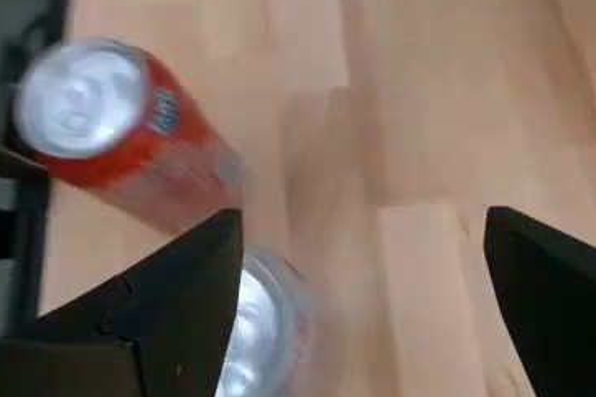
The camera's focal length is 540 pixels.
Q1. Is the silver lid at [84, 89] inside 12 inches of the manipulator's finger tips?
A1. Yes.

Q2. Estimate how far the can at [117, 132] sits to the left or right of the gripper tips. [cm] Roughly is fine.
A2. I'd say 9 centimeters left.

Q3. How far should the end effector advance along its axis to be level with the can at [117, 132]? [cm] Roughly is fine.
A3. About 10 centimeters, forward only.

